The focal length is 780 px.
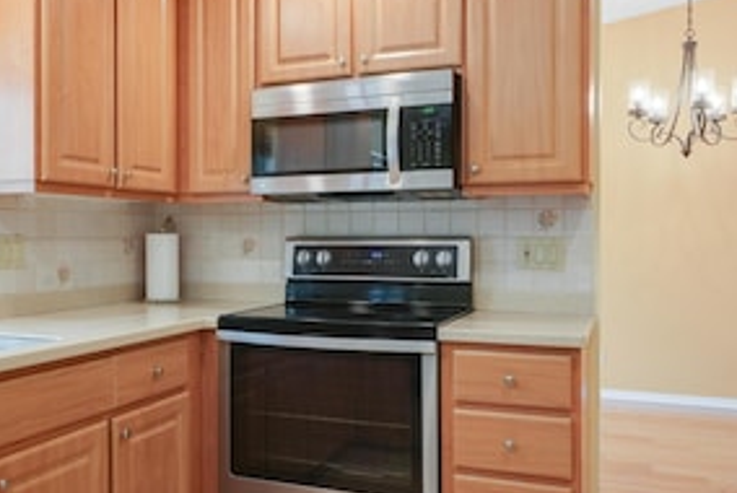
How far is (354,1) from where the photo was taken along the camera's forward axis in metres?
2.71

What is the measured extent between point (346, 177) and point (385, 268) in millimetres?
430

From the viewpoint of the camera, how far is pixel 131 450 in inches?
86.3

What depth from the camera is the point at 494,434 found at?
227 cm

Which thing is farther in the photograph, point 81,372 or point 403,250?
point 403,250

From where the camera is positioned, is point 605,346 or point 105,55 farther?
point 605,346

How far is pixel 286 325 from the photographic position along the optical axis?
2.41 meters

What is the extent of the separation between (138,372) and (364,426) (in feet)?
2.30

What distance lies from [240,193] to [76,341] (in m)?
1.06

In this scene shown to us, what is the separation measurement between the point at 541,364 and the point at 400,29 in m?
1.20

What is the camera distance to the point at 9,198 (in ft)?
8.20

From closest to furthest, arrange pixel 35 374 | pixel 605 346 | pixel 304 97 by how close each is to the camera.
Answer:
pixel 35 374, pixel 304 97, pixel 605 346

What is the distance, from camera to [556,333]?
88.7 inches

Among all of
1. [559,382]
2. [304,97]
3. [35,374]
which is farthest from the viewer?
[304,97]

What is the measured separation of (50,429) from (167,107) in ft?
4.57

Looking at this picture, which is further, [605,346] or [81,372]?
[605,346]

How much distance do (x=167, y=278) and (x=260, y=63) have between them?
933mm

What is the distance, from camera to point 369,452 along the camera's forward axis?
7.80ft

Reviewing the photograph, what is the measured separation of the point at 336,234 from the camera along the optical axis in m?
3.00

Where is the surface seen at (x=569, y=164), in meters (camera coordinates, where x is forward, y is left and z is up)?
(2.50, -0.61, 0.26)

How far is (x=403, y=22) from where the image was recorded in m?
2.65

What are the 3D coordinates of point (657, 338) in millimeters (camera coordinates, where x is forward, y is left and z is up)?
(5145, -1800, -583)

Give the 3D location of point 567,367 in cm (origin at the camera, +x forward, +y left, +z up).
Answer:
(222, -54, -33)
